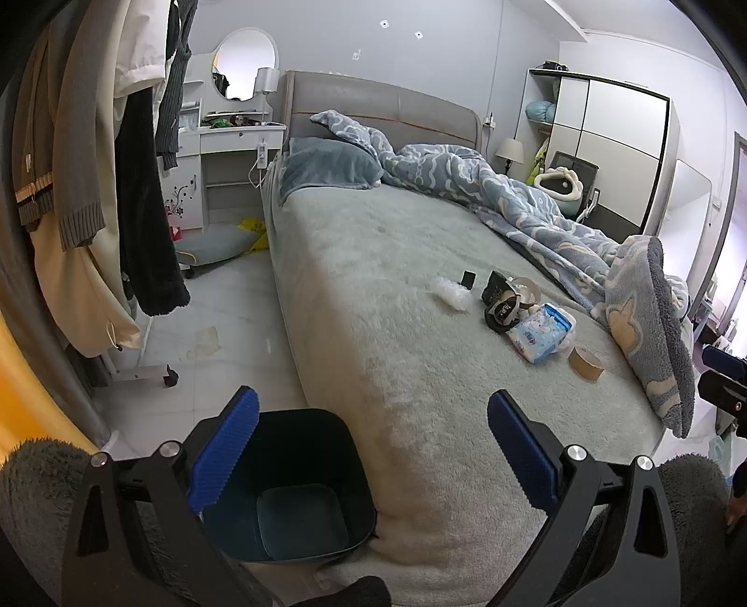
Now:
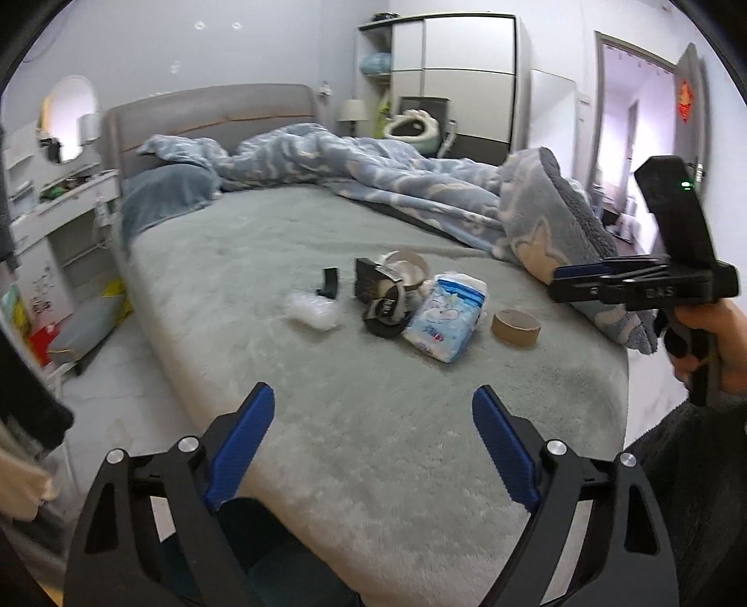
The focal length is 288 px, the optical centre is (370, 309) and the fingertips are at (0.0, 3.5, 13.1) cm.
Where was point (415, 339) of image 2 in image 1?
[515, 338]
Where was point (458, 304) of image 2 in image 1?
[552, 324]
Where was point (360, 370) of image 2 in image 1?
[472, 342]
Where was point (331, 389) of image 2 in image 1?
[449, 345]
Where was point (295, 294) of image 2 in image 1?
[442, 278]
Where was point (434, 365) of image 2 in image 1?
[522, 360]
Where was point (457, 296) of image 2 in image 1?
[553, 319]
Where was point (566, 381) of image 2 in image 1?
[606, 412]
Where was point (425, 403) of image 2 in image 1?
[507, 378]
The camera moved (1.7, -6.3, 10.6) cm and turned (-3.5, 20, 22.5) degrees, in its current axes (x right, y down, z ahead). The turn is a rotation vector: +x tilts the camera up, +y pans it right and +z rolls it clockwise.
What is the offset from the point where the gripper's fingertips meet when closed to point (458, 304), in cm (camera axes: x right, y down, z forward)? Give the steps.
In image 1: (552, 324)
Lens distortion: too large to triangulate
Depth: about 26.2 cm
Right of the camera: about 8.3 cm
Down from the camera: about -0.4 cm
Offset = (right, down, depth) - fingertips = (8.3, -0.4, 26.2) - (0.0, 3.5, 13.1) = (8.3, -3.9, 13.1) cm
Would closing now pinch that exact spot? no
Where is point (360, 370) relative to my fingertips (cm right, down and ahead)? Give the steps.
In image 1: (472, 342)
Lens distortion: small
Without the rotation = (472, 342) rotated by (3.5, -20, -22.5) degrees = (371, 303)
Disparity in y = 303 - 370 = -67 px
Pixels from centre = 303 - 309 = -6 px
Depth = (focal length * move down - pixels from centre * move ahead) / disparity = (288 * (-6.3) - (-6) * 10.6) / (-67) = (-1814.4 - (-63.6)) / (-67) = -1750.8 / (-67) = 26.1 cm
Right of the camera = (x - centre x) * depth / focal length = (360 - 370) * 26.1 / 288 = -0.9 cm
Down from the camera = (y - centre y) * depth / focal length = (370 - 309) * 26.1 / 288 = 5.5 cm
Offset = (right, down, depth) - fingertips = (-0.9, 5.5, 26.1) - (0.0, 3.5, 13.1) = (-0.9, 2.0, 13.0) cm
Would closing now pinch that exact spot? no
